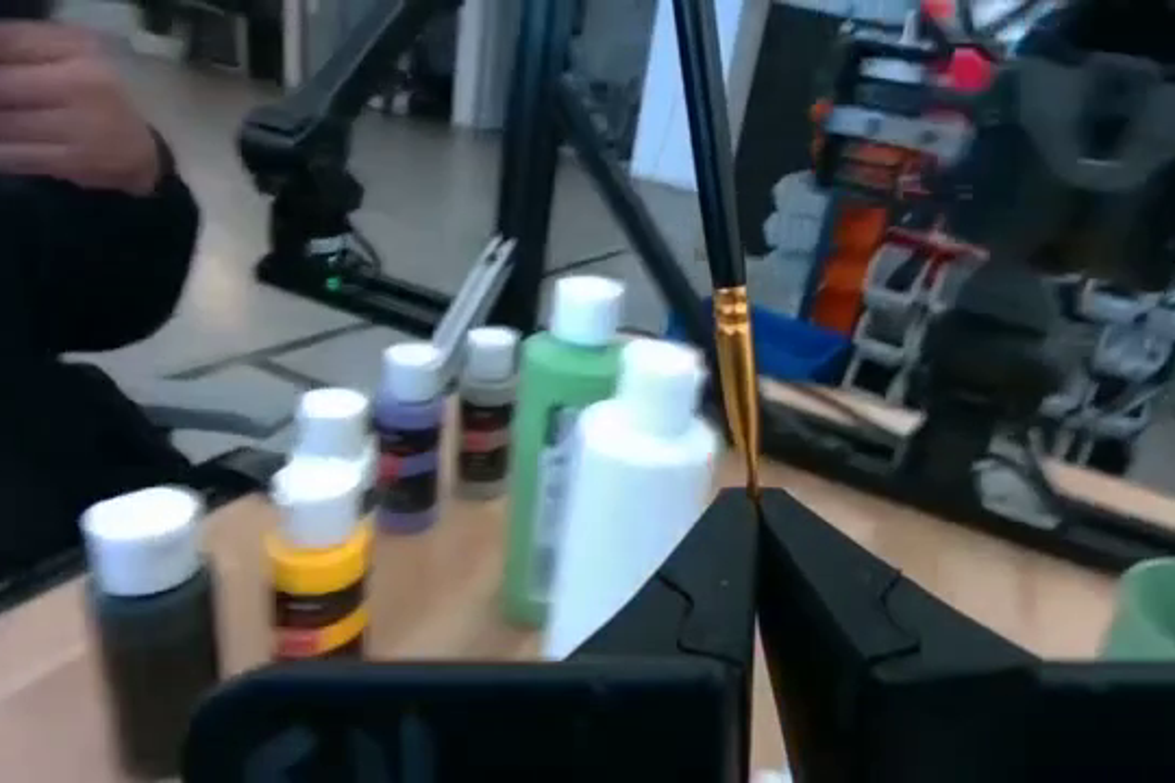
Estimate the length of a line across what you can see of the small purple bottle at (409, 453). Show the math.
Real size: about 10.3 cm
Endpoints: (409, 344), (409, 533)
Apparent size = 533 - 344 = 189 px
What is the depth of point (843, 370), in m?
2.185
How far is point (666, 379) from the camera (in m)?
0.229
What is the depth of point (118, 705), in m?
0.224
